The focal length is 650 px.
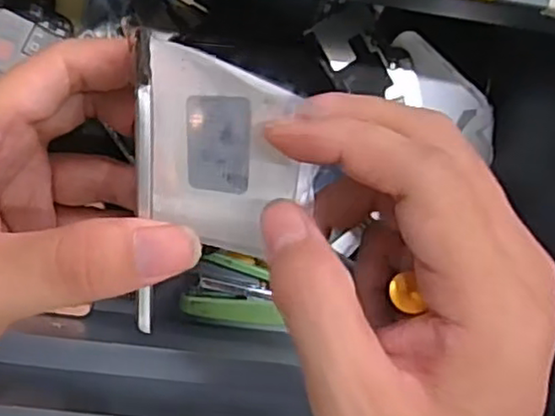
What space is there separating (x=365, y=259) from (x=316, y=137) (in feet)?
0.231

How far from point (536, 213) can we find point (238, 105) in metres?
0.288

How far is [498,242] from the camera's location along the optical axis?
20.7 centimetres

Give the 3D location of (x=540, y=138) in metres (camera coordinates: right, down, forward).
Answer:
(0.159, -0.044, 0.447)

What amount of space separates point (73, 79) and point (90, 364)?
0.187 m

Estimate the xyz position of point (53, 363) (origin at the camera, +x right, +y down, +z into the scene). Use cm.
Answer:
(-12.1, 8.4, 33.9)

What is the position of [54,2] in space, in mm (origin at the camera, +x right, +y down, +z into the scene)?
(-132, -122, 364)

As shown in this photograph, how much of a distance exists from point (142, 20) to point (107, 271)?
0.245 metres

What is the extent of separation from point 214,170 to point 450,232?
0.083 m

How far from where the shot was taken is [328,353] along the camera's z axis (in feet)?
0.655

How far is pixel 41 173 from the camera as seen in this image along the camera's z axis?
9.43 inches

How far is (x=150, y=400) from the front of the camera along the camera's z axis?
32.2 cm

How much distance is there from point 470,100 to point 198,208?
26.2 centimetres

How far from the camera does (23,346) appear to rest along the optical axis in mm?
346

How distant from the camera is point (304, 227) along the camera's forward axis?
0.215 metres

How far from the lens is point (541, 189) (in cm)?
45.0

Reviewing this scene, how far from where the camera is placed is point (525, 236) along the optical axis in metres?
0.220

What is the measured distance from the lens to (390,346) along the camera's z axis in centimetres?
21.5
